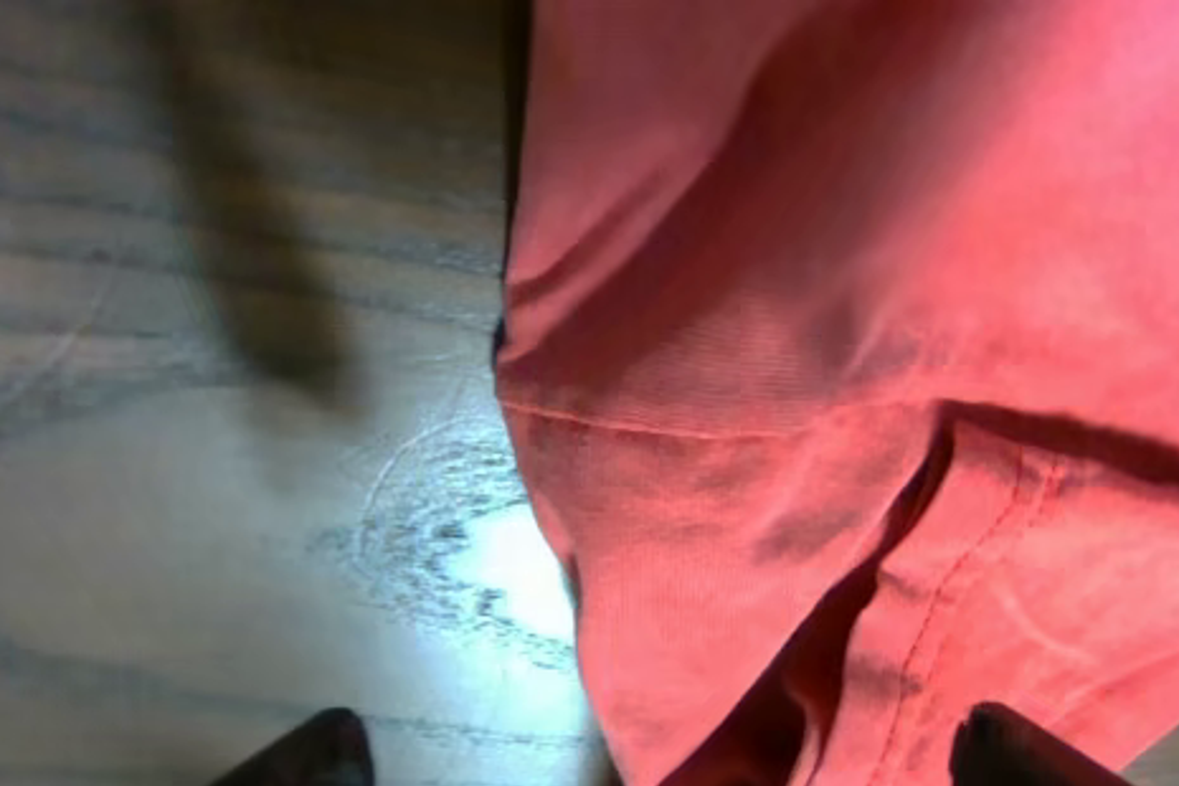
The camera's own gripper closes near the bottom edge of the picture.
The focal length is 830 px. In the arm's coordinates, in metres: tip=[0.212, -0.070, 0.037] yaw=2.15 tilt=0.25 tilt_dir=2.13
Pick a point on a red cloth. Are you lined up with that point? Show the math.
Red cloth: at (982, 368)
Going straight down, the gripper lands at: (599, 563)
Gap right in the picture ≈ 0.068 m
Gap up in the picture ≈ 0.025 m
Picture right, in the arm's axes = (cos(yaw), sin(yaw)) = (cos(2.15), sin(2.15)) = (-0.547, 0.837)
Picture up, in the arm's axes = (-sin(yaw), cos(yaw)) = (-0.837, -0.547)
Move = gap right · picture right + gap up · picture up = 0.068 · (-0.547, 0.837) + 0.025 · (-0.837, -0.547) = (-0.058, 0.043) m
Target = tip + move = (0.212, -0.070) + (-0.058, 0.043) = (0.154, -0.027) m
Distance to move = √((-0.058)² + 0.043²) = 0.072 m
Lined up (within 0.02 m)? 0.072 ≥ 0.02, so no
